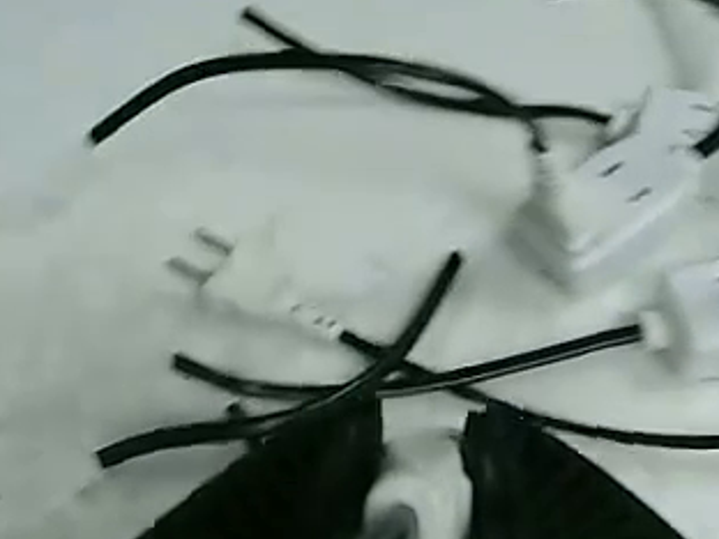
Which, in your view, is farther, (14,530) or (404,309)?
(404,309)

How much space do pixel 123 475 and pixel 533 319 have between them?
11.7 centimetres

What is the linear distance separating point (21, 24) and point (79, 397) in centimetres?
15.5

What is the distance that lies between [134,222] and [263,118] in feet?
0.182

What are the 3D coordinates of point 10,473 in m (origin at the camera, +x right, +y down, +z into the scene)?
(-0.086, 0.051, 0.270)

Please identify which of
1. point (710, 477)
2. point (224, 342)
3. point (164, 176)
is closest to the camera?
point (710, 477)

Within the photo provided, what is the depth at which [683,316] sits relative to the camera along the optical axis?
27.5 cm

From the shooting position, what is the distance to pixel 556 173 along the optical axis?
0.270m

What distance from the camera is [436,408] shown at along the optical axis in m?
0.276

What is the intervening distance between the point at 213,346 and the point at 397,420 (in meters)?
0.056

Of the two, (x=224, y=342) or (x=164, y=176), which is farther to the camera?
(x=164, y=176)

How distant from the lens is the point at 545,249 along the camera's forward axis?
294 millimetres

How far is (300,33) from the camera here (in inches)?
14.50

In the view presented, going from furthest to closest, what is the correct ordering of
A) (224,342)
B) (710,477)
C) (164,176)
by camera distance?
(164,176) → (224,342) → (710,477)

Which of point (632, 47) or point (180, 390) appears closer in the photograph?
point (180, 390)

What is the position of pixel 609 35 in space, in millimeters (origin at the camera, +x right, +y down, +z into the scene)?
(88, -83, 362)

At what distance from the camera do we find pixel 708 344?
0.269 m

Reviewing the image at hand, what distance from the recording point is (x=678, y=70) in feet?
1.147

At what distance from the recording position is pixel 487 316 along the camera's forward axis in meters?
0.294

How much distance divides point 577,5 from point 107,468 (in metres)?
0.227

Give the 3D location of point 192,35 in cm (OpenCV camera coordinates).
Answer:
(-5.7, -8.1, 36.9)

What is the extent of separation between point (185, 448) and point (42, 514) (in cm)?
3.7

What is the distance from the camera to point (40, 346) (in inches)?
11.67
